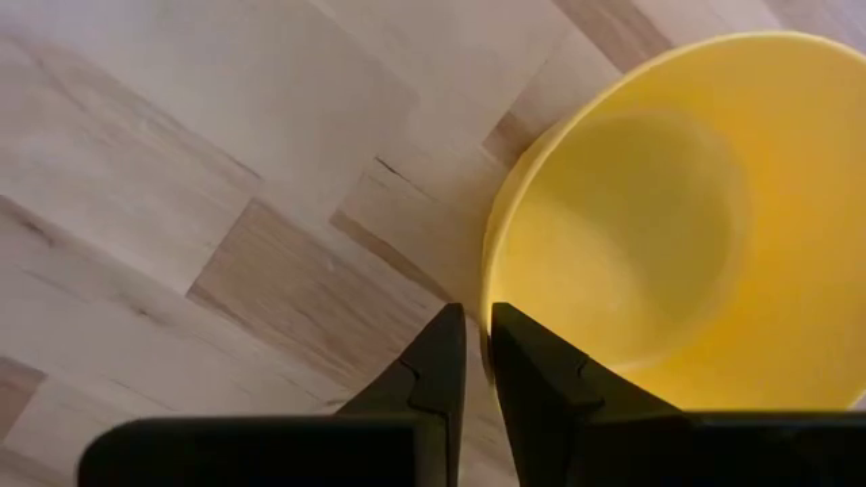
how far is the yellow bowl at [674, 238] away from the gripper tips
(A) 85 mm
(B) 324 mm
(C) 166 mm
(D) 43 mm
Answer: A
